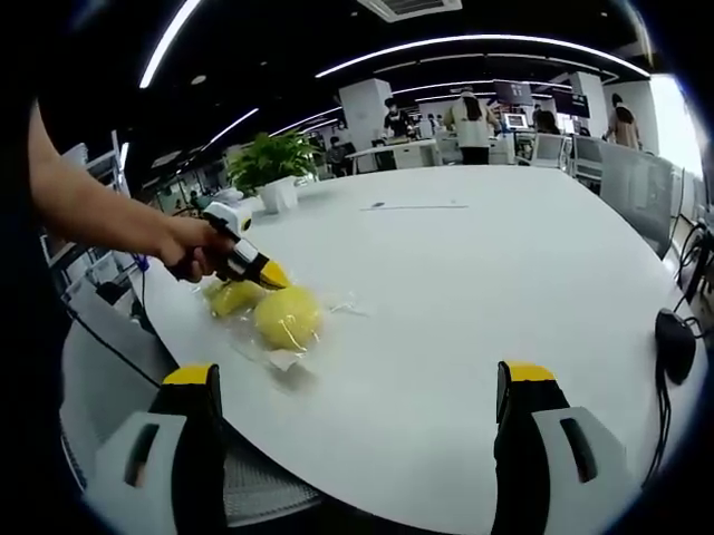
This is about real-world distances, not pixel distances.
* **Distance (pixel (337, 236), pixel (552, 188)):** 78 cm
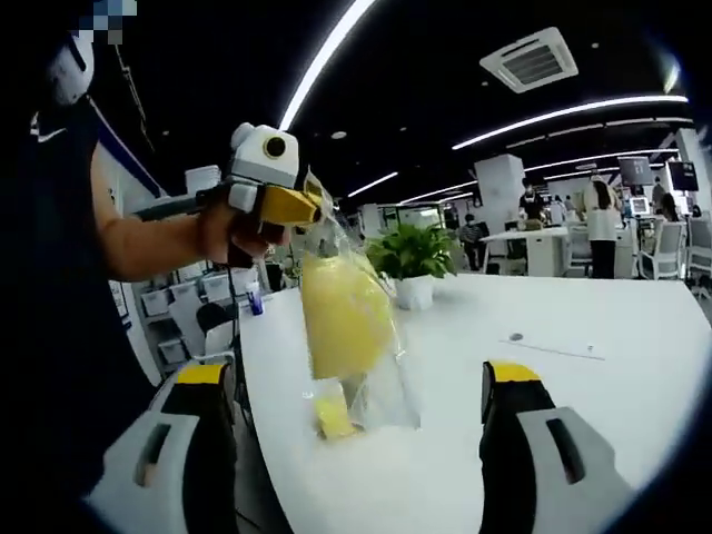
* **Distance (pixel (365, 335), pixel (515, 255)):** 439 cm
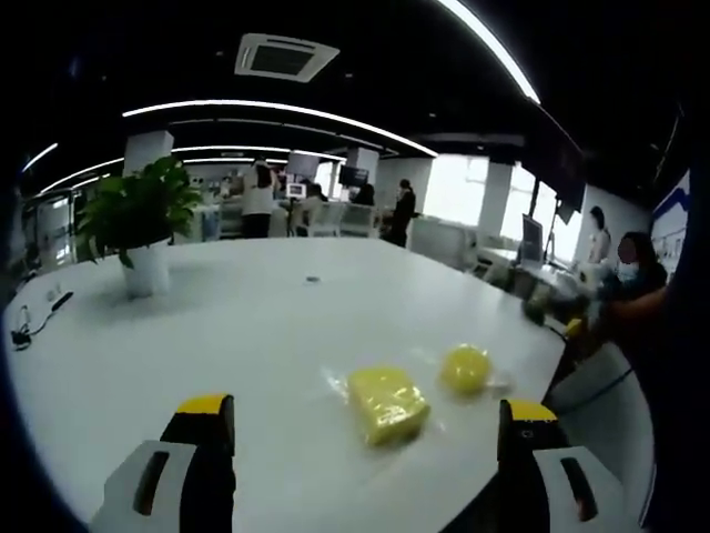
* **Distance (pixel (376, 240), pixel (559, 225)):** 363 cm
